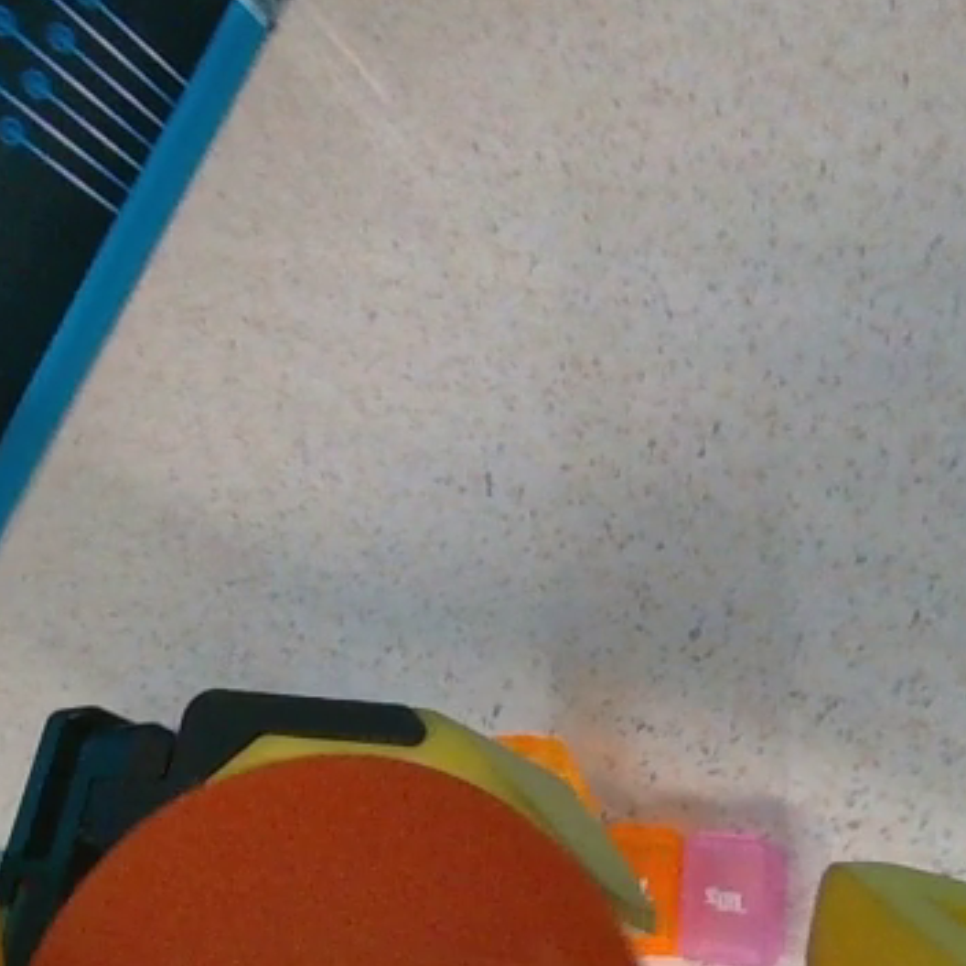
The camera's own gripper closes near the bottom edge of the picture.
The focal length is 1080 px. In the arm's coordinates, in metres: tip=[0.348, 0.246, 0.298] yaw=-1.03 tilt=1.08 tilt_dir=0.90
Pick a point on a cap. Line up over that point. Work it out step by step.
Cap: pixel (327, 950)
Where the gripper would land: (401, 920)
Gap right in the image ≈ 0.006 m (measured parallel to the ground, though from here the point appears left of the landing spot)
Gap up in the image ≈ -0.005 m
Image right, in the arm's axes = (cos(yaw), sin(yaw)) = (cos(-1.03), sin(-1.03)) = (0.515, -0.857)
Image up, in the arm's axes = (-sin(yaw), cos(yaw)) = (0.857, 0.515)
Move = gap right × image right + gap up × image up = 0.006 × (0.515, -0.857) + (-0.005) × (0.857, 0.515) = (-0.001, -0.008) m
Target = tip + move = (0.348, 0.246) + (-0.001, -0.008) = (0.347, 0.238) m
Distance to move = √((-0.001)² + (-0.008)²) = 0.008 m
Lined up before moving (within 0.02 m)? 0.008 < 0.02, so yes
